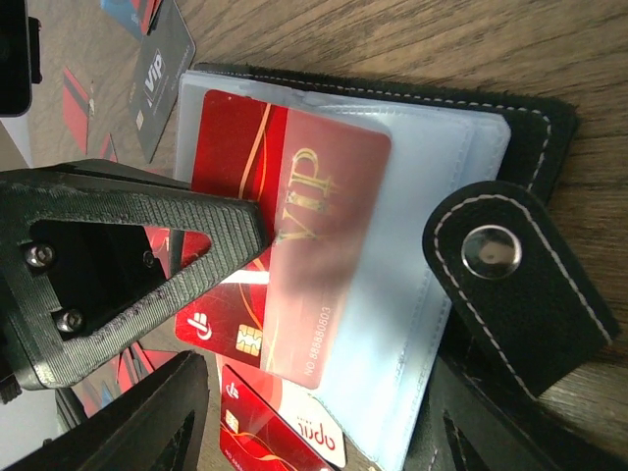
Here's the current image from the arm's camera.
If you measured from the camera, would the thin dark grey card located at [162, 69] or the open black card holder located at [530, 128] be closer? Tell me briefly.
the open black card holder

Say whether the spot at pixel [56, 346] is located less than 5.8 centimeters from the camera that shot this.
No.

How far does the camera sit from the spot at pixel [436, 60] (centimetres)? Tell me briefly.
Estimated at 9.3 centimeters.

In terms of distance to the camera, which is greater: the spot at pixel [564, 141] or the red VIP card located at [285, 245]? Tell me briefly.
The red VIP card located at [285, 245] is the more distant one.

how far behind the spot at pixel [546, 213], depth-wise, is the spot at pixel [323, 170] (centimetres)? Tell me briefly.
I'd say 3.9 centimeters.

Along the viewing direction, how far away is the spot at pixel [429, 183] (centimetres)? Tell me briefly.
About 8.6 centimeters from the camera.

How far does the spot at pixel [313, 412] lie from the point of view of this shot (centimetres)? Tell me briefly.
Estimated at 13.5 centimeters.

